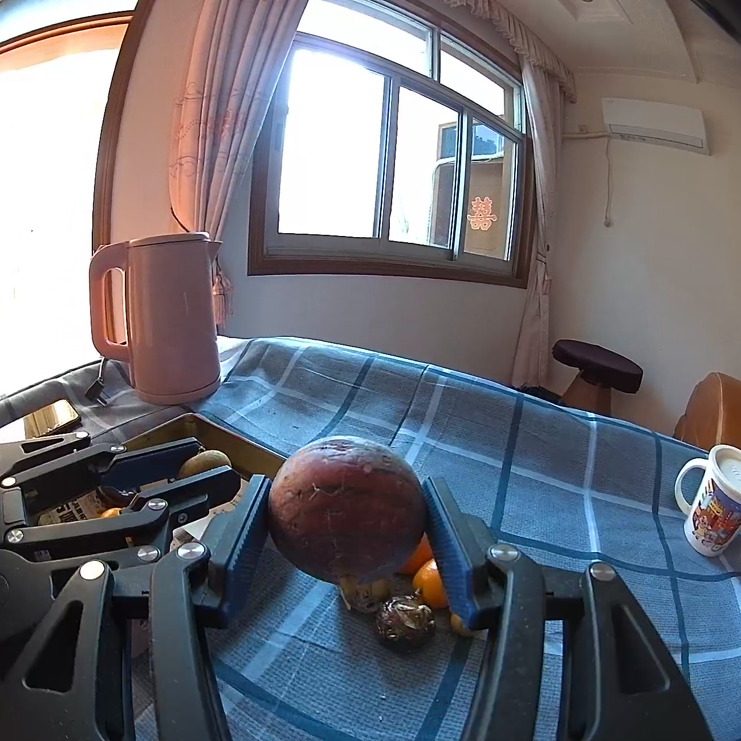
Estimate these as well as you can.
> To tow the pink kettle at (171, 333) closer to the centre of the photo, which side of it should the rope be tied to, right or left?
right
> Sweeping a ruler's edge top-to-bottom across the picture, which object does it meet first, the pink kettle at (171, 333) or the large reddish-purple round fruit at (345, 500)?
the pink kettle
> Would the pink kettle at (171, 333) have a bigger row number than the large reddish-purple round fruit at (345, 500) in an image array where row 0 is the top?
no
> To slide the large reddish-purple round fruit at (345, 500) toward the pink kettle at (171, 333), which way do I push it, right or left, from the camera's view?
left
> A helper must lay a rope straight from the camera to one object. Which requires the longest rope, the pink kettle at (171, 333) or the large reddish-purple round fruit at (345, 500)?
the pink kettle
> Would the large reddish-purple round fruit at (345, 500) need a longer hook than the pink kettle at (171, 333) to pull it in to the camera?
no
